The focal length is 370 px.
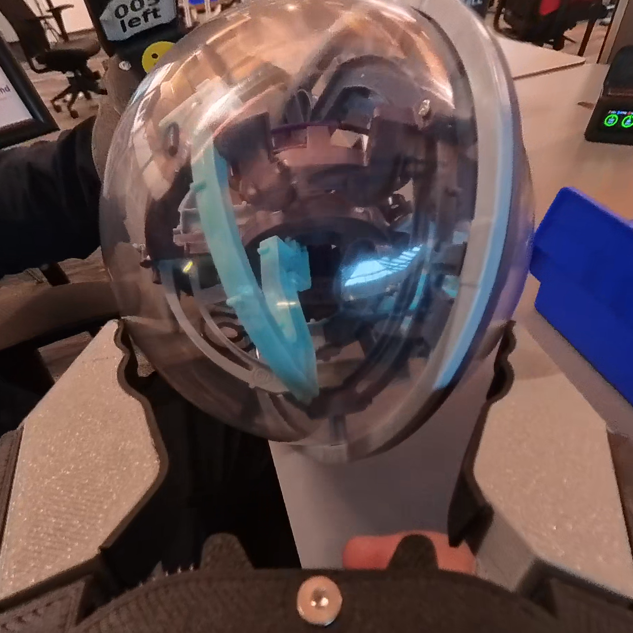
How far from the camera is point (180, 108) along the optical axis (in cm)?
11.0

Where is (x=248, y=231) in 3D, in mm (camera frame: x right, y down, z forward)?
(-18, -21, 101)

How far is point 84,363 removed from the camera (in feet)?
0.326

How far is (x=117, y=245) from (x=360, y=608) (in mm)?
114

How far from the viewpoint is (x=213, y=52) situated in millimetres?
114

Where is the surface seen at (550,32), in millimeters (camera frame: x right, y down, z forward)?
(1404, -1676, 2378)

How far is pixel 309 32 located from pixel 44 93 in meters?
5.522

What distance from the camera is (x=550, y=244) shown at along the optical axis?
0.262 m

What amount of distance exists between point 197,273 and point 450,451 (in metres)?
0.191

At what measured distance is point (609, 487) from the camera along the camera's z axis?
0.220ft

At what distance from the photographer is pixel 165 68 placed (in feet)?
0.386

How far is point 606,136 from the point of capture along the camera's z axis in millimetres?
492

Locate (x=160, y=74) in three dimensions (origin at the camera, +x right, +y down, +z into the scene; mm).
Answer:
(-46, -71, 117)

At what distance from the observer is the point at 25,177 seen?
0.326 meters

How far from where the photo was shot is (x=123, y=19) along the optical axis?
0.653 feet
